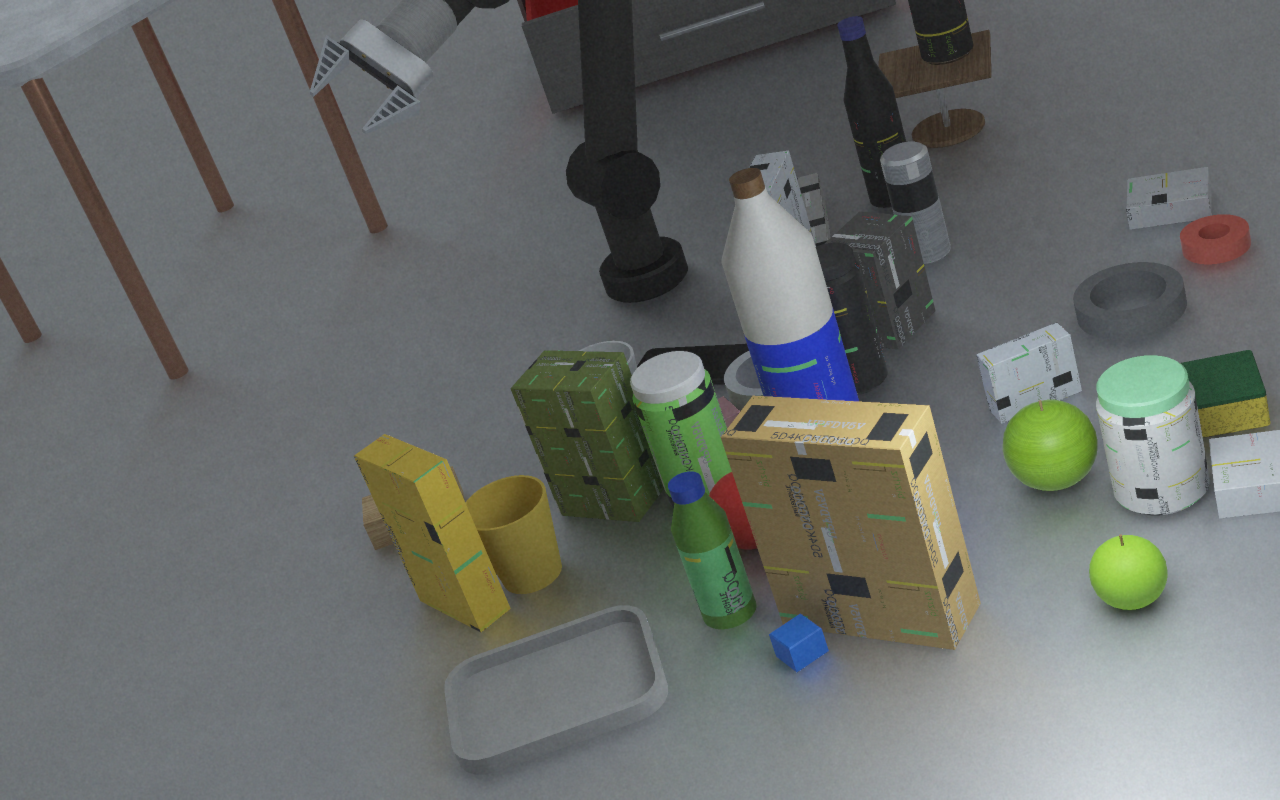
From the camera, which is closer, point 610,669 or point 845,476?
point 845,476

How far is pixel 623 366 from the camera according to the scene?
1781 mm

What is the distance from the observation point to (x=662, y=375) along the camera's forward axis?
1742 millimetres

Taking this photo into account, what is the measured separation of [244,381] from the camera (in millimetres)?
2347

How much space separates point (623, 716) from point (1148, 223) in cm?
85.2

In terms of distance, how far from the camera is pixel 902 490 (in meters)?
1.441

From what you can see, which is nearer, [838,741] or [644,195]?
[838,741]

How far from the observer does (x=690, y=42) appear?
274.8cm

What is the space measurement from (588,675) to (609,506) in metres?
0.236

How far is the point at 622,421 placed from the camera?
1.783 metres

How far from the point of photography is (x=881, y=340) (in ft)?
6.391

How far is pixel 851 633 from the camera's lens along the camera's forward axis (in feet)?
5.157

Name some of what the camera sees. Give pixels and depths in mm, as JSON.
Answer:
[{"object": "jar", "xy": [1152, 435], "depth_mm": 1536}]

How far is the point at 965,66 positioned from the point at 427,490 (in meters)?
0.978

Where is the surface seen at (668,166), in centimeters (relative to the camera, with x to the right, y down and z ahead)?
(3.9, -32.1, 251.6)

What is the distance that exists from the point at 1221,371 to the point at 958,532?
33.8cm

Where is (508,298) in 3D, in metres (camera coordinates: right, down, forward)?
(-0.167, -0.129, 2.321)

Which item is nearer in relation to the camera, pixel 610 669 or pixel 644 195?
pixel 610 669
